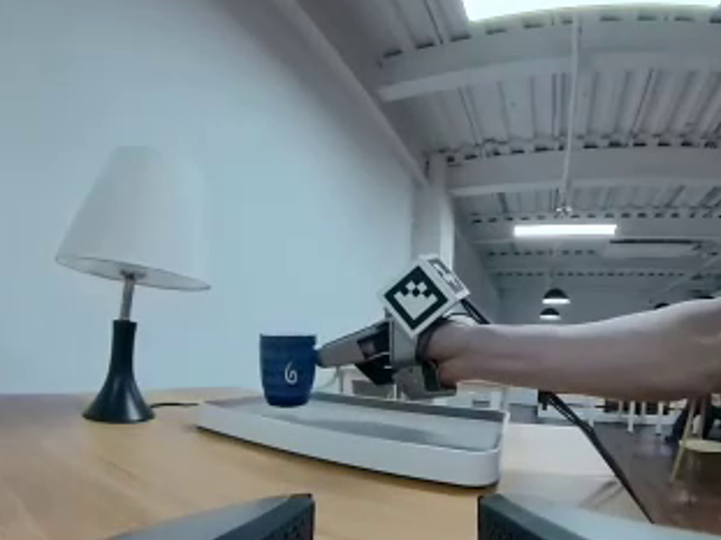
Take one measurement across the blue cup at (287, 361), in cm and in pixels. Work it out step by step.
Physical span ≈ 8.7 cm
Endpoints: (287, 337), (287, 404)
Span in the image = 404 - 337 = 67 px
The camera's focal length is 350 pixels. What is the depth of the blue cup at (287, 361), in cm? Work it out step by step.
Distance = focal length * physical span / span in the image = 350 * 8.7 / 67 = 45.4 cm
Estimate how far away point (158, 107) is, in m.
1.025
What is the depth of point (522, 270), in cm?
471.6
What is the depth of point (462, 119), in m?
2.840
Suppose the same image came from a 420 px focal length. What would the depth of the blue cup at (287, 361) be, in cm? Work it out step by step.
Distance = focal length * physical span / span in the image = 420 * 8.7 / 67 = 54.5 cm
